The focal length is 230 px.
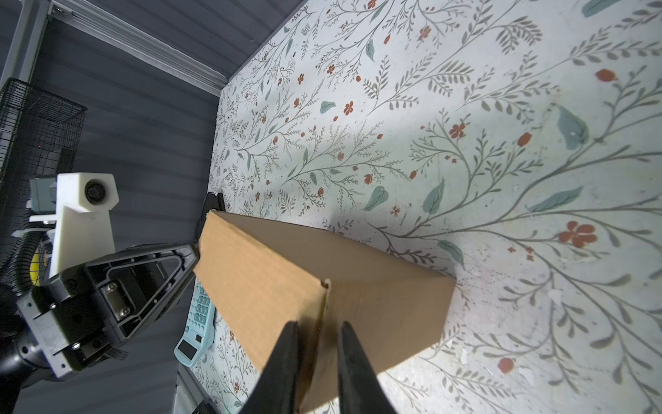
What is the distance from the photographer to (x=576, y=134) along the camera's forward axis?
0.504 ft

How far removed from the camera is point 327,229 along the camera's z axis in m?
0.305

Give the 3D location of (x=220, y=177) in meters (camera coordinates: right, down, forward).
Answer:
(-0.256, -0.058, 0.608)

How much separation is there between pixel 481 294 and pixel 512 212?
6.2 cm

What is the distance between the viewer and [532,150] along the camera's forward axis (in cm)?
16.8

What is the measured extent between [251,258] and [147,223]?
1.996 ft

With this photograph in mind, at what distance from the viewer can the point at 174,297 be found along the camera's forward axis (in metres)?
0.213

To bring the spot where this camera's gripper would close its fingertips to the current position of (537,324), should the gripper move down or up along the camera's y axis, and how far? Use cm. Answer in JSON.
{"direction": "down", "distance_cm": 2.5}

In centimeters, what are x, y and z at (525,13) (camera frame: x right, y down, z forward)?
(16.4, -13.8, 18.3)

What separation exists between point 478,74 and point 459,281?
16.6 cm

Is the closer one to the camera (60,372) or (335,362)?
(335,362)

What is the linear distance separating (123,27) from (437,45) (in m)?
0.710

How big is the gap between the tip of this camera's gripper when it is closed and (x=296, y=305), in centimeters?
1.3

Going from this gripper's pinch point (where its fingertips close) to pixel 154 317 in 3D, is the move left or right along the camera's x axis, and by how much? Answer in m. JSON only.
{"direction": "left", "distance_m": 0.138}

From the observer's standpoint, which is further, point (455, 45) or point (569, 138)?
point (455, 45)

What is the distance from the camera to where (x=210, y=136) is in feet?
2.354

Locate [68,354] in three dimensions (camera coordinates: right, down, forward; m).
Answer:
(-0.174, 0.100, 0.162)

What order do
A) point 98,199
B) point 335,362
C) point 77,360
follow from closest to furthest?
point 335,362, point 77,360, point 98,199

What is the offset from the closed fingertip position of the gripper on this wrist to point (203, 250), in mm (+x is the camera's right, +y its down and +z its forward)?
(-92, -13, 94)

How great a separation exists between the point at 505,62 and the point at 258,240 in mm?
232

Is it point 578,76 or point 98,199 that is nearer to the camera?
point 578,76

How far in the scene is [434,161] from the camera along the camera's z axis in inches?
8.56

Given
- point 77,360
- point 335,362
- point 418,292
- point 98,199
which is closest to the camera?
point 335,362

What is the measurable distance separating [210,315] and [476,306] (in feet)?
1.608

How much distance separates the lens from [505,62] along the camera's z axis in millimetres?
188

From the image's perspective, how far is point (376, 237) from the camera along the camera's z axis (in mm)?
250

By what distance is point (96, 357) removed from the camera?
6.83 inches
